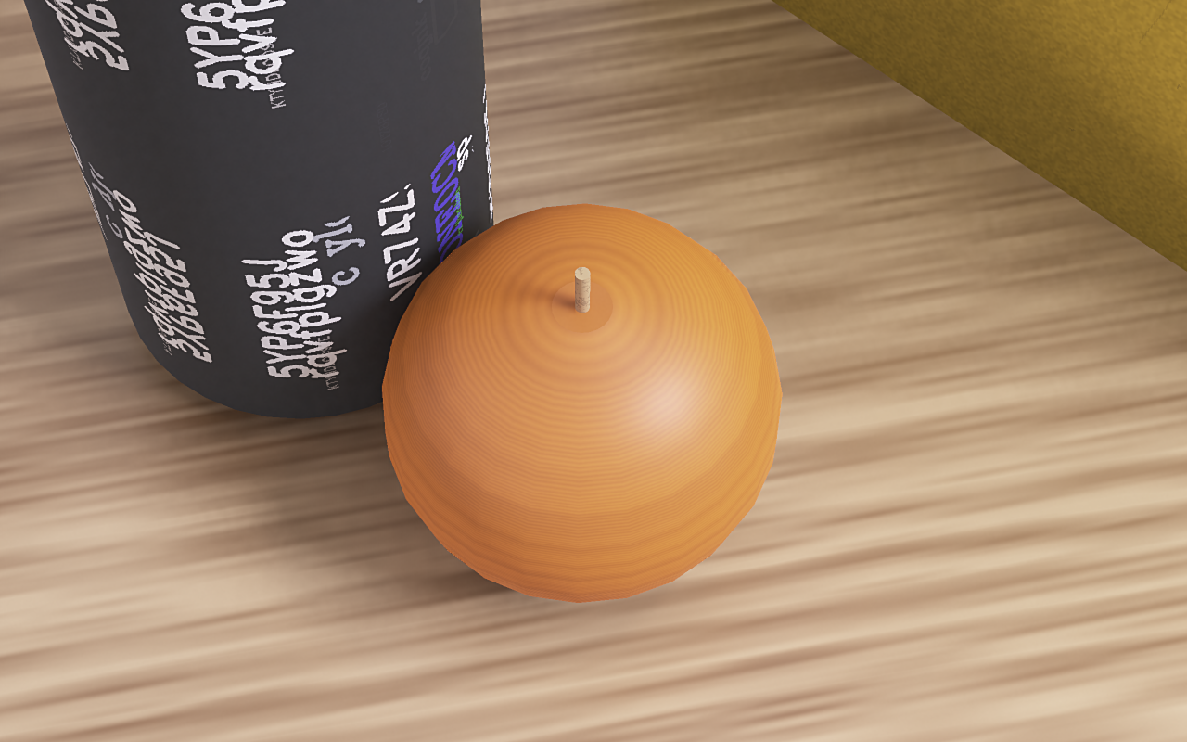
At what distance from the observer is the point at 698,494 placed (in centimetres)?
36.9

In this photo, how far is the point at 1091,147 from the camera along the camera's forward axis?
0.44 m

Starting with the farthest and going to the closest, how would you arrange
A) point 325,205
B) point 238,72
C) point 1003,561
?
point 1003,561, point 325,205, point 238,72

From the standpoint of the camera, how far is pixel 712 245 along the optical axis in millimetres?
450

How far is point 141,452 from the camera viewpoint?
0.43 meters

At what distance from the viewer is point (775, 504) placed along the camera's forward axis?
421 millimetres

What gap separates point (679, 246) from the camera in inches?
14.97

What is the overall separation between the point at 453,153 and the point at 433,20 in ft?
0.12

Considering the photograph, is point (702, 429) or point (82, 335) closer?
point (702, 429)

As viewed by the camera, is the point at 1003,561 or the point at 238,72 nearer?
the point at 238,72

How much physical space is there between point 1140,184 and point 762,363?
4.14 inches

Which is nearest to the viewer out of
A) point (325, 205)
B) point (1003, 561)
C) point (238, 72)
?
point (238, 72)

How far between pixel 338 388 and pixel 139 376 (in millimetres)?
46

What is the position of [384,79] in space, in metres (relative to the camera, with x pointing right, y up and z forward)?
(-0.033, 0.045, 0.345)

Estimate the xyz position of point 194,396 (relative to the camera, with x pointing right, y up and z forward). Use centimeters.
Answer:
(-7.8, -0.5, 43.2)

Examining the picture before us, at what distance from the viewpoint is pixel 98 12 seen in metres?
0.32

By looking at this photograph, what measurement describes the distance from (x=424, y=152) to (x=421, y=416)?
0.145 feet

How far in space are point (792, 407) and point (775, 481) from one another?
17 millimetres

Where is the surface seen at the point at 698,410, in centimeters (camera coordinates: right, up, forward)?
(1.7, -0.7, 36.6)

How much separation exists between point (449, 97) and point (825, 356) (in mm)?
108

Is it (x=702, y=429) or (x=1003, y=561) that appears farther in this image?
(x=1003, y=561)

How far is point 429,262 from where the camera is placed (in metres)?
0.40

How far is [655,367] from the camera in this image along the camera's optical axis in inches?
14.30
